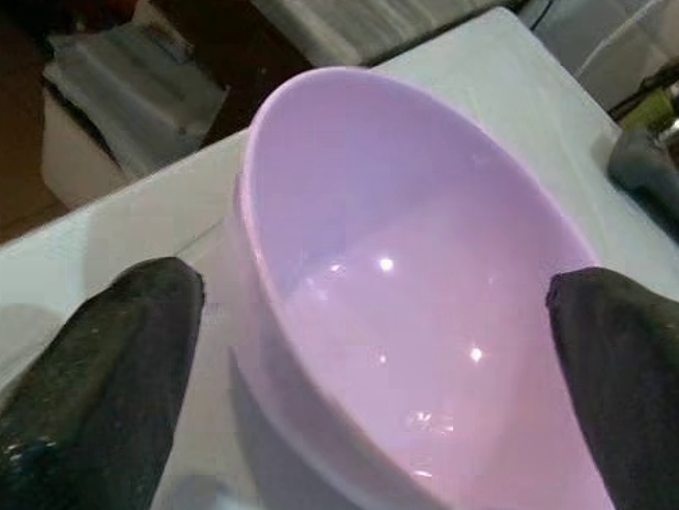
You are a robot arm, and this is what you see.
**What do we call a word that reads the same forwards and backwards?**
A word that reads the same in both directions is called a palindrome.

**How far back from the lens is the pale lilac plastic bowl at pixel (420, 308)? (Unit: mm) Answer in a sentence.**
I'd estimate 214mm.

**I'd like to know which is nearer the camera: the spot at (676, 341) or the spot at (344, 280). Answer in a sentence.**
The spot at (676, 341) is the nearer one.

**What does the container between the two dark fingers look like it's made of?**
Smooth, shiny plastic

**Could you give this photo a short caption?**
Gripper reaching around a lilac bowl

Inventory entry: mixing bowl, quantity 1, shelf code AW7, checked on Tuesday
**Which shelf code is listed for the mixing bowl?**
AW7

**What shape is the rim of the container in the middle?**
Round

